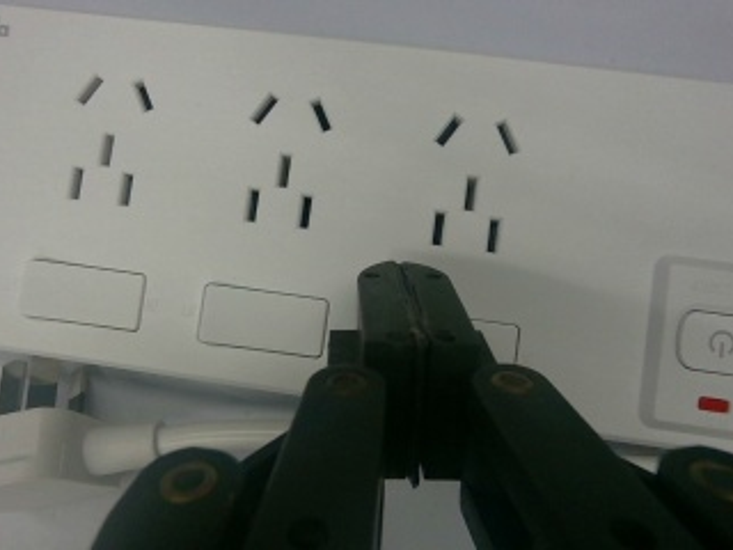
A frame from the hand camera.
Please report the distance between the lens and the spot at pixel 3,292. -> 119 mm.
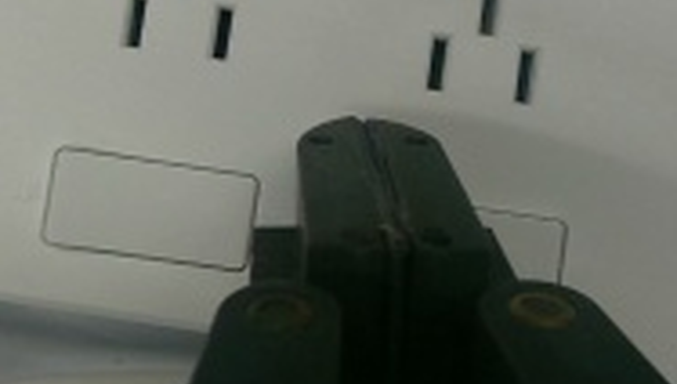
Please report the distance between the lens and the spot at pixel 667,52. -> 114 mm.
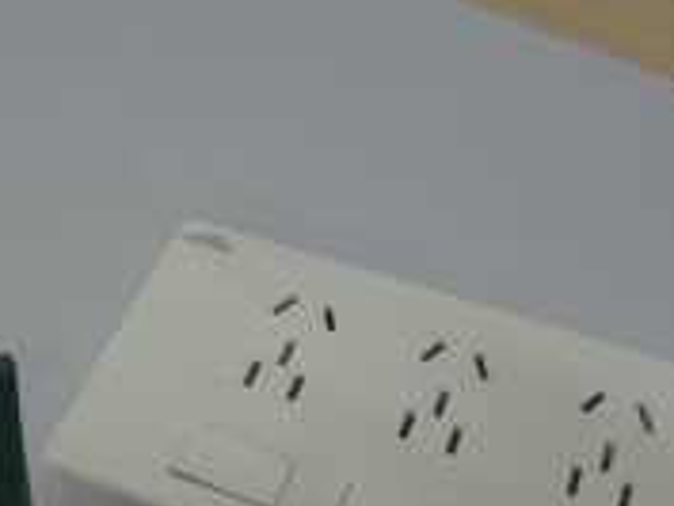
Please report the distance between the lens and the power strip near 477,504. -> 198 mm.
